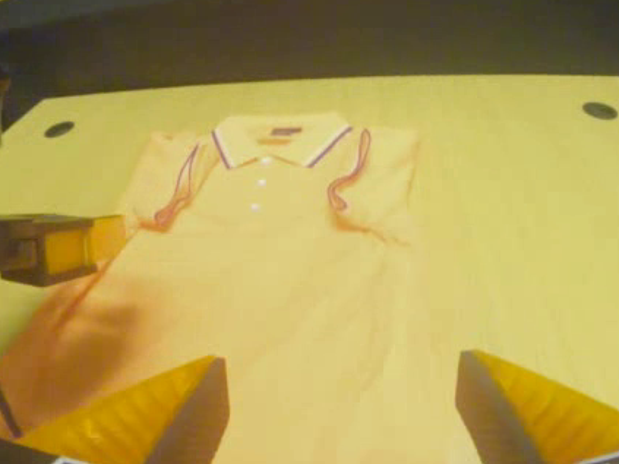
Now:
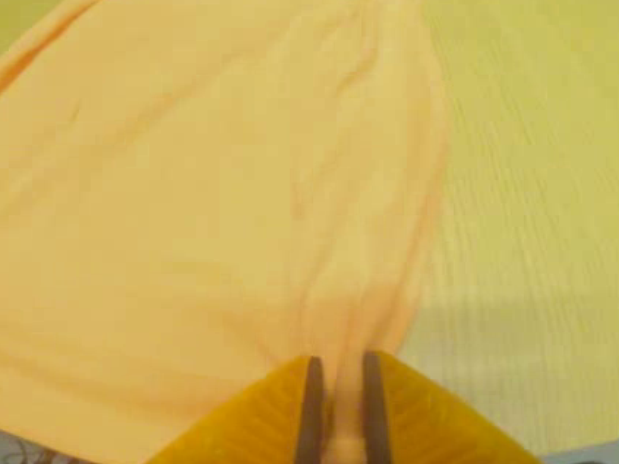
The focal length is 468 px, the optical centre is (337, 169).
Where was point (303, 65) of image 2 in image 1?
[321, 353]
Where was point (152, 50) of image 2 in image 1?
[192, 318]
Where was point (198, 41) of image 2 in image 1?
[231, 314]
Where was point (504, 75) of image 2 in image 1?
hidden
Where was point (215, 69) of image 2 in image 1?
[248, 351]
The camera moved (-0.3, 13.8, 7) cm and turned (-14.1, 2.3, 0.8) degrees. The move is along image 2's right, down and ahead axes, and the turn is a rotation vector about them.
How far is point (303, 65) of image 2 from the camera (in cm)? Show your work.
Same point in image 1: (321, 353)
Lens distortion: too large to triangulate
Depth by eye: about 26.7 cm
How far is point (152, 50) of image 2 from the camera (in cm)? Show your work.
Same point in image 1: (192, 318)
Lens distortion: too large to triangulate
Depth by eye: about 28.7 cm
